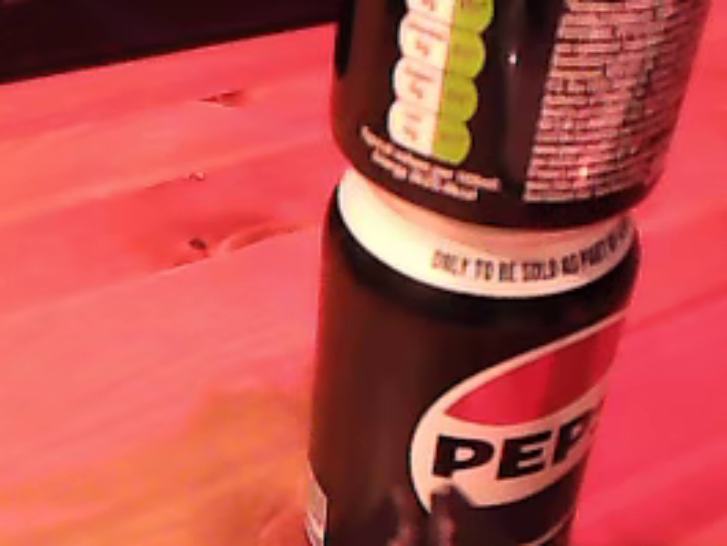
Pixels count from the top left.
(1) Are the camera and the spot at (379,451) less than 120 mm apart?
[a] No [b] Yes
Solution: [a] No
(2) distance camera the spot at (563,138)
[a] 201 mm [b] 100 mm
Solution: [a] 201 mm
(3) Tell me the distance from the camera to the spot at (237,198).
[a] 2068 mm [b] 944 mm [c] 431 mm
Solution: [c] 431 mm
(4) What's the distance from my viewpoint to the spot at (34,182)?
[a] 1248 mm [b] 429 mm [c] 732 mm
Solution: [b] 429 mm
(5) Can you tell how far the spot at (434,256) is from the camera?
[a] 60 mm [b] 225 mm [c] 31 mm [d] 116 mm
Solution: [b] 225 mm
